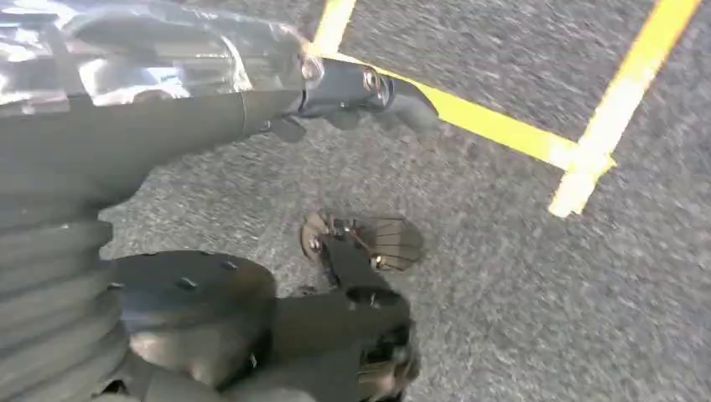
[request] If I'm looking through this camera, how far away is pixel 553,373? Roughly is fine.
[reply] Approx. 39 cm
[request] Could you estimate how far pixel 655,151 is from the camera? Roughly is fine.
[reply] Approx. 34 cm
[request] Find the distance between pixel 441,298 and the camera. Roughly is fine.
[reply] Approx. 41 cm
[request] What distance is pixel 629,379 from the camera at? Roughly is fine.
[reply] Approx. 37 cm
